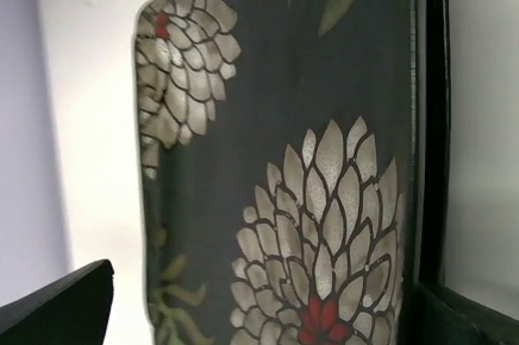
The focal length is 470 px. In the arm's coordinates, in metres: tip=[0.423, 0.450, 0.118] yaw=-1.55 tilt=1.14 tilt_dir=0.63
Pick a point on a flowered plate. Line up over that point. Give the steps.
Flowered plate: at (318, 253)
Where the gripper would land: (313, 260)
Gap right in the picture ≈ 0.002 m
Gap up in the picture ≈ 0.003 m
Picture right, in the arm's axes = (cos(yaw), sin(yaw)) = (cos(-1.55), sin(-1.55)) = (0.021, -1.000)
Picture up, in the arm's axes = (-sin(yaw), cos(yaw)) = (1.000, 0.021)
Move = gap right · picture right + gap up · picture up = 0.002 · (0.021, -1.000) + 0.003 · (1.000, 0.021) = (0.003, -0.002) m
Goal = tip + move = (0.423, 0.450) + (0.003, -0.002) = (0.426, 0.448) m
Length of the move = √(0.003² + (-0.002)²) = 0.004 m
Lined up to begin with (within 0.02 m)? 0.004 < 0.02, so yes
